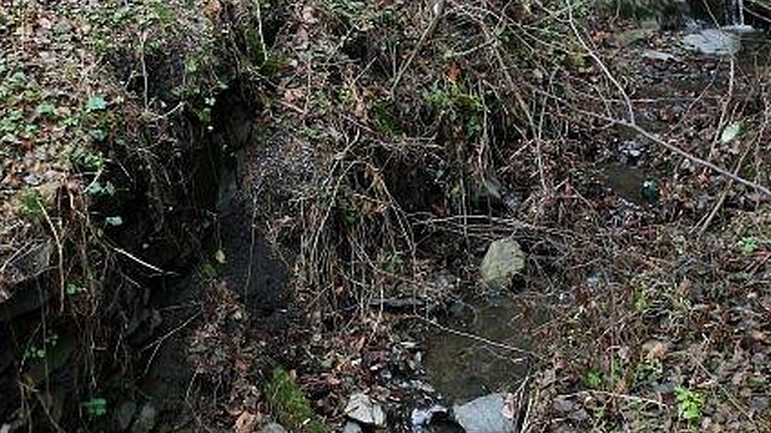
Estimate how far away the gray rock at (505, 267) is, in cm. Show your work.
Edges: (502, 237), (502, 290)
Physical span ≈ 34.0 cm
Span in the image = 290 - 237 = 53 px
Focal length ≈ 1010 px
Distance from the camera = focal length * physical span / span in the image = 1010 * 34.0 / 53 = 647.9 cm
